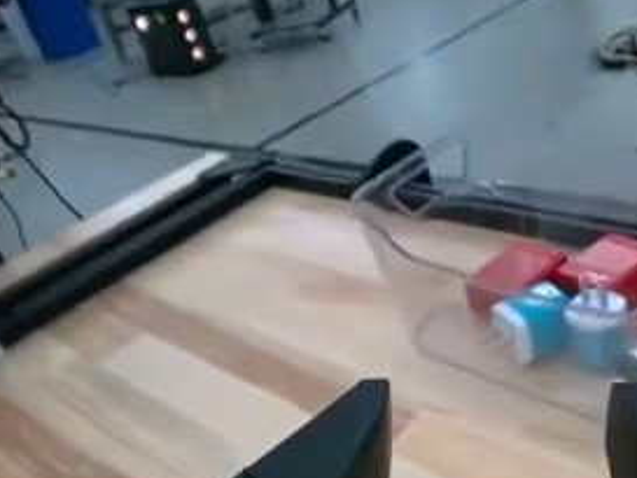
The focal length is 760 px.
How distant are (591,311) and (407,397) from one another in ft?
0.409

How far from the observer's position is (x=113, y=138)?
4211 millimetres

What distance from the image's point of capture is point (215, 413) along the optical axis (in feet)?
1.664

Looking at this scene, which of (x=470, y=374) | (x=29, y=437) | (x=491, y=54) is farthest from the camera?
(x=491, y=54)

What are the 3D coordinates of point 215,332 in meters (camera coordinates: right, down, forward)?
(-0.077, 0.073, 0.601)

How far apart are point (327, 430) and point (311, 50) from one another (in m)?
4.888

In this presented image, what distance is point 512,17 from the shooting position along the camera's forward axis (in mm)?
4359

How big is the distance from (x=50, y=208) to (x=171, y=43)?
176.5cm

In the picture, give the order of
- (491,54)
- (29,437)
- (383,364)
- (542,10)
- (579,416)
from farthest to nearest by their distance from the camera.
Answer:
(542,10)
(491,54)
(29,437)
(383,364)
(579,416)

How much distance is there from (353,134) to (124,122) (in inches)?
63.10

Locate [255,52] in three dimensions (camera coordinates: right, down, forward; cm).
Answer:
(-38.9, -121.2, 513.0)

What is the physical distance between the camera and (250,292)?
63.8 centimetres

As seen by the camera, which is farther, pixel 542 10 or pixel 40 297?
pixel 542 10

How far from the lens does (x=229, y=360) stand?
0.559 meters

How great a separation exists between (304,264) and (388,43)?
402.5 centimetres

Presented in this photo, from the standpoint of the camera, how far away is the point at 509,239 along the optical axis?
0.591 metres

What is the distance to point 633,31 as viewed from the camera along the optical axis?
137.75 inches

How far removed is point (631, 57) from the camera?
327.6 centimetres

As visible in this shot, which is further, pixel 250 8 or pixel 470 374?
pixel 250 8

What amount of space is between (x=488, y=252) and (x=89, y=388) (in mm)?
317

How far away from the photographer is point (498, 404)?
430 mm

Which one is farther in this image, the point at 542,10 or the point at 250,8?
the point at 250,8

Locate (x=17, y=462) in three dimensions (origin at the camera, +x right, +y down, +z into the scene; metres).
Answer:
(-0.198, 0.150, 0.529)
